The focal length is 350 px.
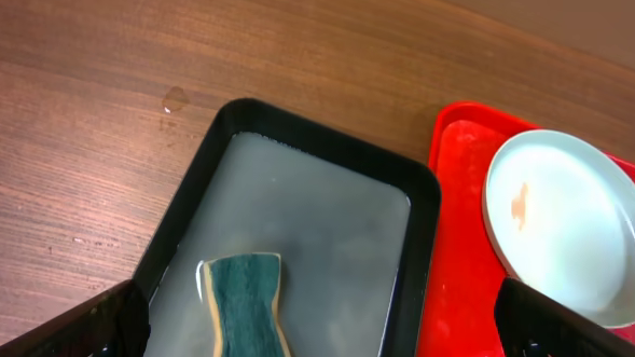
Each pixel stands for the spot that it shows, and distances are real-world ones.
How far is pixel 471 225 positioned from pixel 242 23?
300 millimetres

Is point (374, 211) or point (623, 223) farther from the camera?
point (623, 223)

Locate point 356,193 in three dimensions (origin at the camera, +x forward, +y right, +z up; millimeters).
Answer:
(306, 34, -13)

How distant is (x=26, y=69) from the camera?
0.293 meters

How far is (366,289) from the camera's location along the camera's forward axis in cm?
27.7

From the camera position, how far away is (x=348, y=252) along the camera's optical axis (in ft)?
0.936

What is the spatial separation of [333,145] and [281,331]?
0.484 feet

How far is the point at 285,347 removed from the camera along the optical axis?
23.1 cm

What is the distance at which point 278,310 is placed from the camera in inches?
10.21

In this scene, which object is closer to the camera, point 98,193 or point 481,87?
point 98,193

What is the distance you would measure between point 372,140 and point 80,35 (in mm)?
285

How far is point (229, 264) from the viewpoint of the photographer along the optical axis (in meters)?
0.236

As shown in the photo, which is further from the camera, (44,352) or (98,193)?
(98,193)

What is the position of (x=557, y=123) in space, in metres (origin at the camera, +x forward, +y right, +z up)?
(0.391, 0.274, 0.063)

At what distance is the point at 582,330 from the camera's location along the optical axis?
6.5 centimetres

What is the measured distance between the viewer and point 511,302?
0.284 feet

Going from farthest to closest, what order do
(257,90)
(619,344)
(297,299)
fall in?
(257,90)
(297,299)
(619,344)

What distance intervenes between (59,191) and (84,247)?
4.9 cm

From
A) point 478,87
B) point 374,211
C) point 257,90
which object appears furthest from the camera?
point 478,87

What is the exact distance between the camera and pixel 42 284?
0.778 feet

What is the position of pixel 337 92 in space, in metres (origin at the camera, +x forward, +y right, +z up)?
(0.347, 0.020, 0.086)

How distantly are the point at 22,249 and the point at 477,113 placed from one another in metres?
0.404

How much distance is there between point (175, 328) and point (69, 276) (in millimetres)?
81
